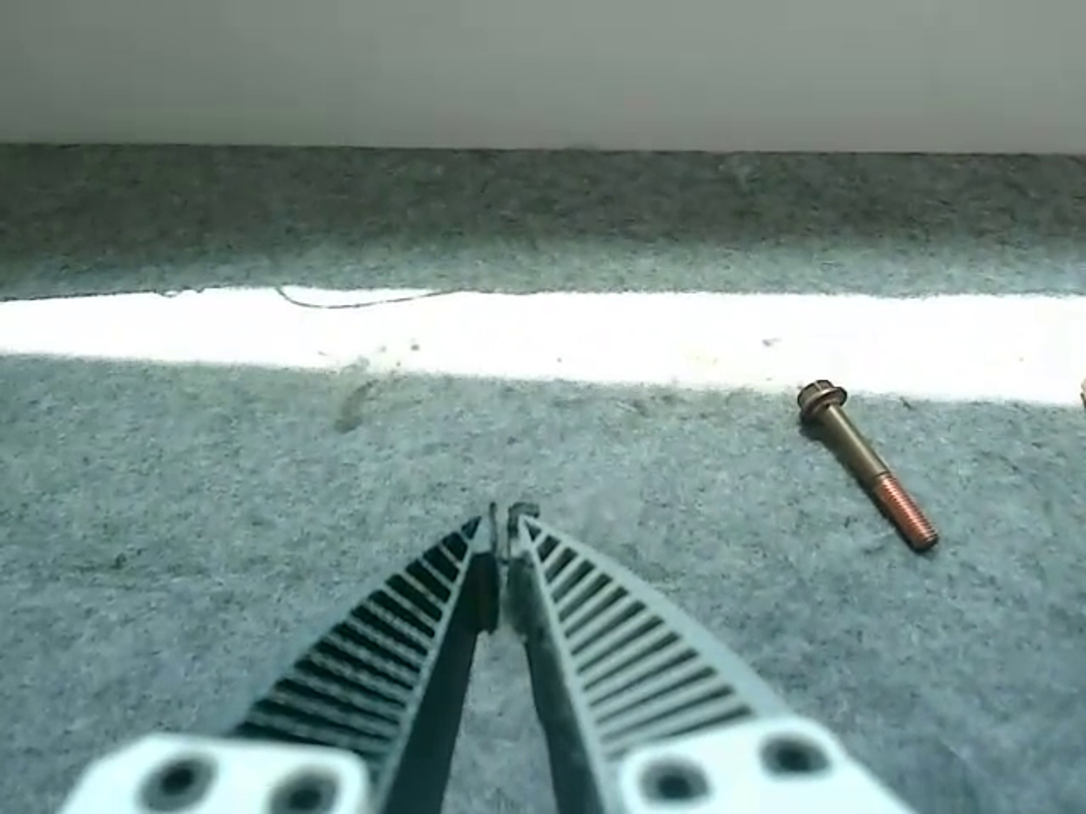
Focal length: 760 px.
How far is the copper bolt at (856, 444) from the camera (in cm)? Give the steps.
Actual size ≈ 7.2 cm
Edge pixels: (806, 386), (937, 537)
Apparent size = √((937 − 806)² + (537 − 386)²) = 200 px
Distance = focal length × actual size ÷ apparent size = 760 × 7.2 ÷ 200 = 27.4 cm
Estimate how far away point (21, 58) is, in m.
0.42
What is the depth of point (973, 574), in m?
0.27
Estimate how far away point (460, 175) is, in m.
0.44
